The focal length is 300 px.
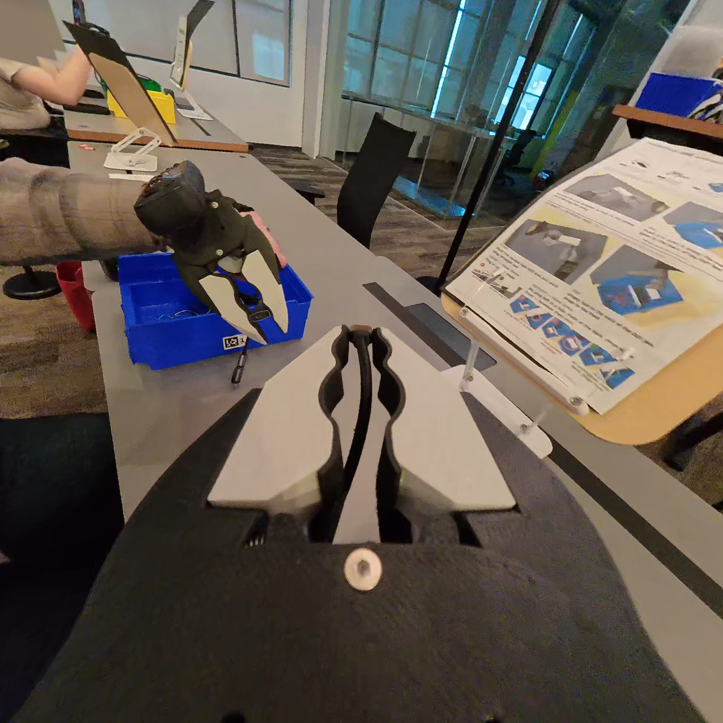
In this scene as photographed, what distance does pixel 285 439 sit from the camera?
7.7 cm

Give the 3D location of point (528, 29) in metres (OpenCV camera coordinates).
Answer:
(2.379, -4.745, 4.331)

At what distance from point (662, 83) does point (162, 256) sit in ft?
5.89

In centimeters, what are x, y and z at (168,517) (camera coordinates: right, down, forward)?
(-3.8, 3.1, 6.0)

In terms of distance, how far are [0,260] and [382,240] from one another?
110.90 inches

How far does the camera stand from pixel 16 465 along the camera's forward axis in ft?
1.25

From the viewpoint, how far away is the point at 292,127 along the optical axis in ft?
15.28

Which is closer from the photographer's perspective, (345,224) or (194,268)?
(194,268)

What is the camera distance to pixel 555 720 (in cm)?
3.6

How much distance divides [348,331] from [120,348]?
22.21 inches

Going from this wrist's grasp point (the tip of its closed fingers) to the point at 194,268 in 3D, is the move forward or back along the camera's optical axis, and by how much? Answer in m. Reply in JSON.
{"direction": "forward", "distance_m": 0.151}

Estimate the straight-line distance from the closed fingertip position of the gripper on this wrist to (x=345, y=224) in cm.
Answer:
147.7

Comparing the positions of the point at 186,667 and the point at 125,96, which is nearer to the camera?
the point at 186,667

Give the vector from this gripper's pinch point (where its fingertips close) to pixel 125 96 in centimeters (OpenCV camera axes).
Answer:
(-89.6, -99.0, 99.7)

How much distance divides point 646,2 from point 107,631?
5.65m

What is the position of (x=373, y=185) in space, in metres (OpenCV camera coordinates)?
(0.050, -0.748, 1.291)

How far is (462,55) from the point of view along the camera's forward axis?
15.736 ft

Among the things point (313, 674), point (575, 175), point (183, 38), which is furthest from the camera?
point (183, 38)

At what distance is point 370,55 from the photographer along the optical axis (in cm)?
445.1

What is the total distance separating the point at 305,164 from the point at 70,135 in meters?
3.68

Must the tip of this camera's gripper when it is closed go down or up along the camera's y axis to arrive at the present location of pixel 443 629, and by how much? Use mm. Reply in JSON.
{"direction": "down", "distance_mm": 53}

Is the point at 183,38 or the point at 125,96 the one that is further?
the point at 183,38

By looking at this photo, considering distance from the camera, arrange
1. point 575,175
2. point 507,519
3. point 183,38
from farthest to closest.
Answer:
1. point 183,38
2. point 575,175
3. point 507,519

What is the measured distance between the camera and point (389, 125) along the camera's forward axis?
1.27 metres

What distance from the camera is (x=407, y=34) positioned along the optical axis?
4515 millimetres

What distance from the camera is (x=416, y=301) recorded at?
0.82 metres

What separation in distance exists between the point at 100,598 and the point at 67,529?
0.51 m
